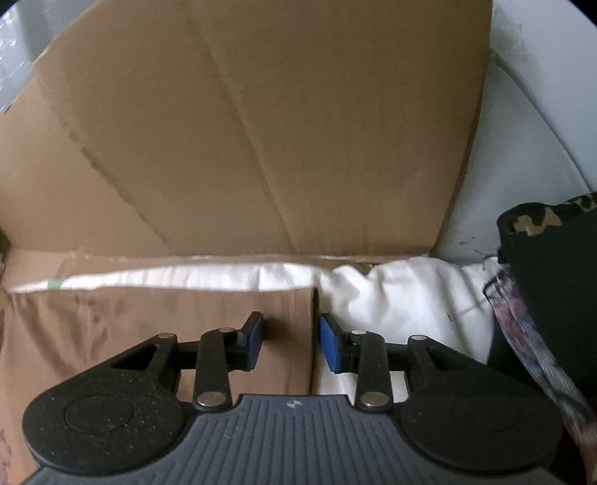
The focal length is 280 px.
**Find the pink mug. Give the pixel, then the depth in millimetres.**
I can't see the pink mug here.

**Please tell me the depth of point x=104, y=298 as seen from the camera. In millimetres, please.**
201 millimetres.

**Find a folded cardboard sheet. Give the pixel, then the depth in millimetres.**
x=261, y=131, 122 millimetres

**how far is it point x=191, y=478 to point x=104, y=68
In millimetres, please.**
156 millimetres.

